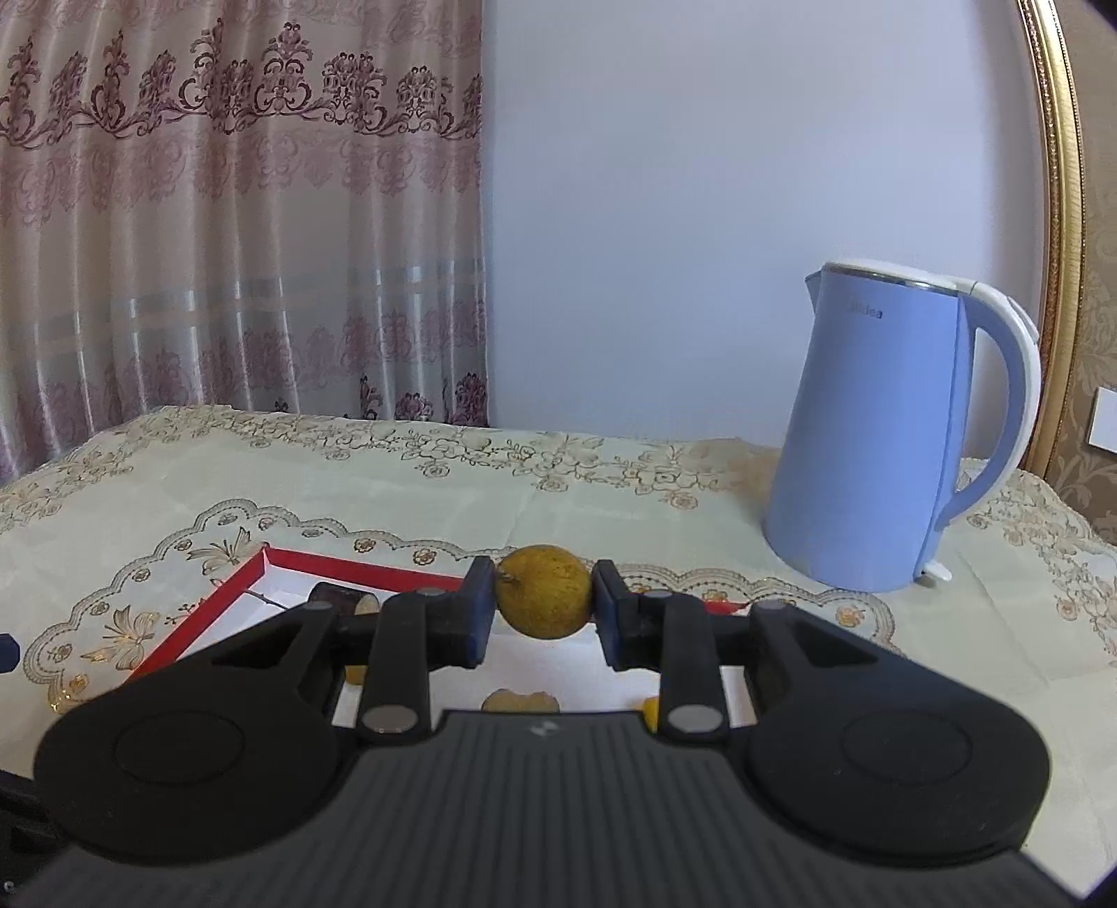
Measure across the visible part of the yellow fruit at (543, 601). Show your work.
Real size ≈ 2.5 cm
Edges: (543, 545), (543, 638)
Size in the image = 638 - 545 = 93 px
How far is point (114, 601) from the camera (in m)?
0.280
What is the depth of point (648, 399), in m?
1.180
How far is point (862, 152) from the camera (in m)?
0.769
